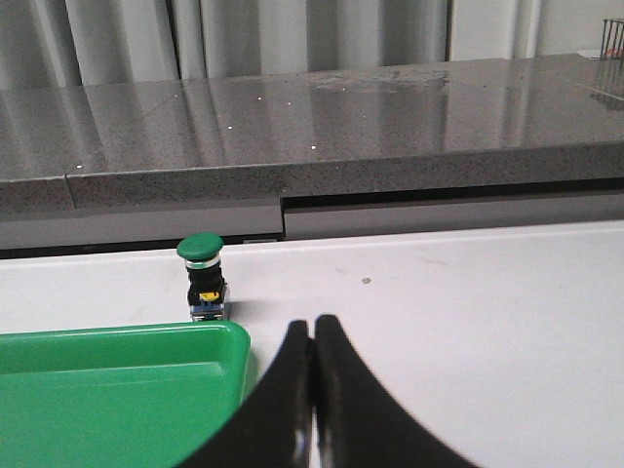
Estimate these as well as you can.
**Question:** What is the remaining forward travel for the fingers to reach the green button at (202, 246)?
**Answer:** 26.9 cm.

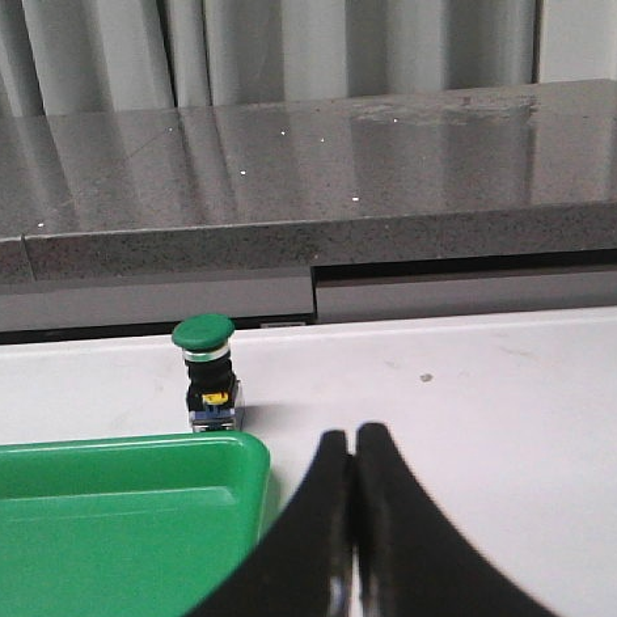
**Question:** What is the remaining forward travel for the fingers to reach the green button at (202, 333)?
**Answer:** 26.7 cm.

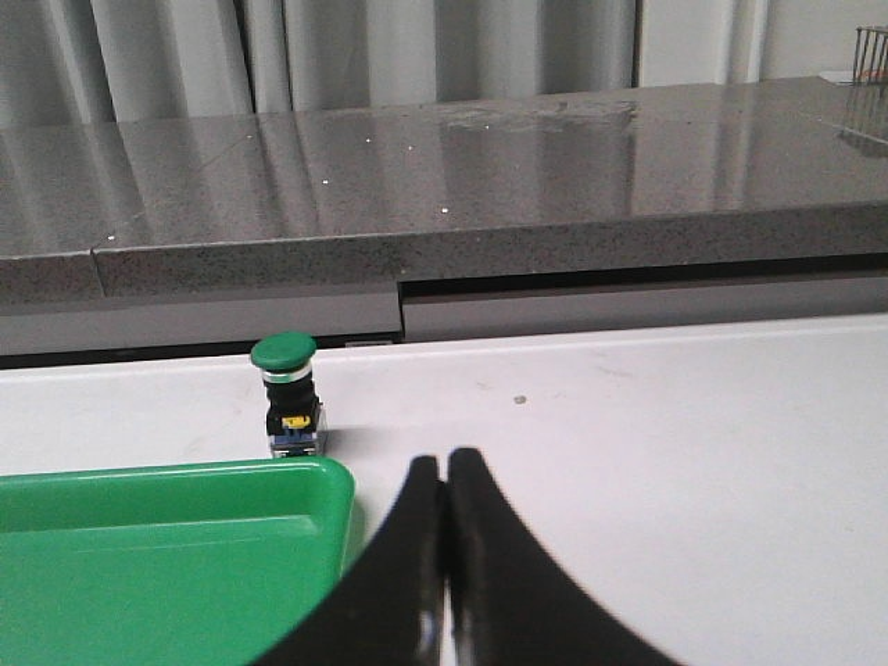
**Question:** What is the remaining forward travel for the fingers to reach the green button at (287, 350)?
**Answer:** 26.9 cm.

